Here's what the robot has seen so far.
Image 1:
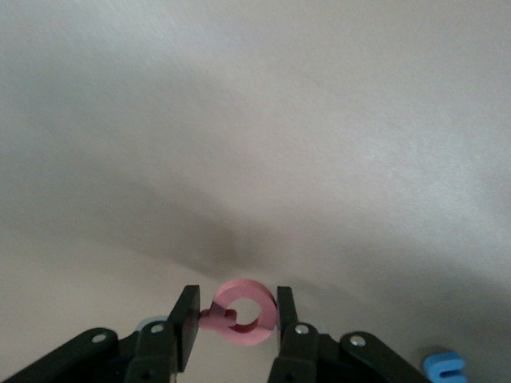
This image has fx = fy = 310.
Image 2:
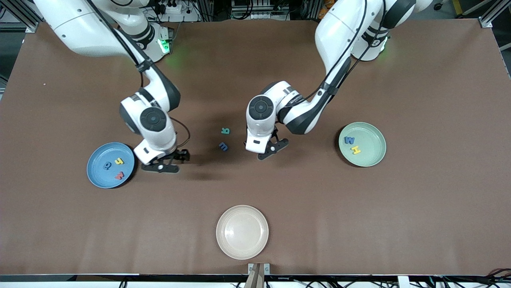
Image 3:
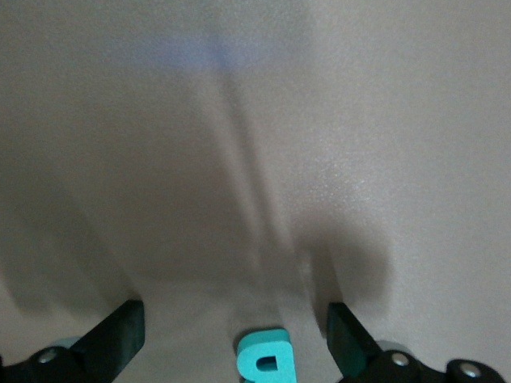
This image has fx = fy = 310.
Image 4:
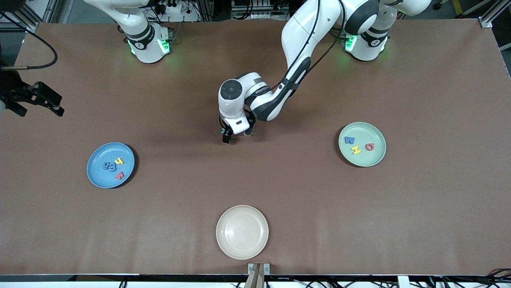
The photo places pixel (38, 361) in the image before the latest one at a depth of 4.0 in.
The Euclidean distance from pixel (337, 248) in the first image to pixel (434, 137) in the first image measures 3.6 in.
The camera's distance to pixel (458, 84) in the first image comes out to 7.2 in.
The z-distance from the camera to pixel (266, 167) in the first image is 7.8 in.
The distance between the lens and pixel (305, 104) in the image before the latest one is 4.6 in.
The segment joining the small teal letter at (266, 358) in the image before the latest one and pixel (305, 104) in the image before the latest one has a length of 4.4 in.
